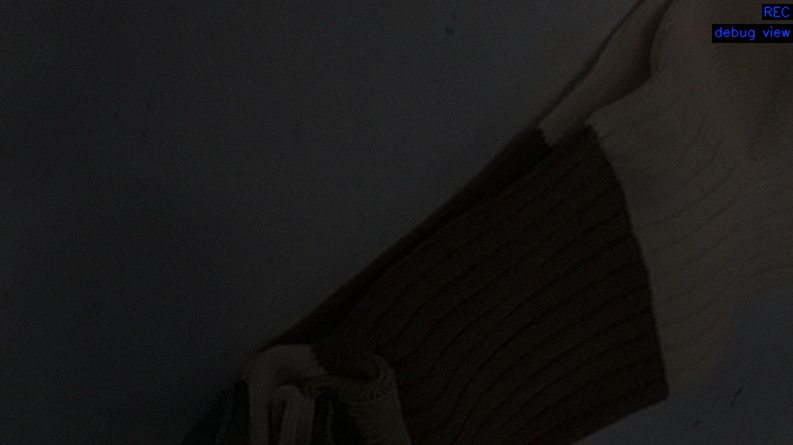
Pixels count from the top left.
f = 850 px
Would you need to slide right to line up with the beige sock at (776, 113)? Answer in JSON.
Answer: {"result": true}
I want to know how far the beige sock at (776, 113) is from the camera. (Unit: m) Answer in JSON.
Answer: {"result_m": 0.175}
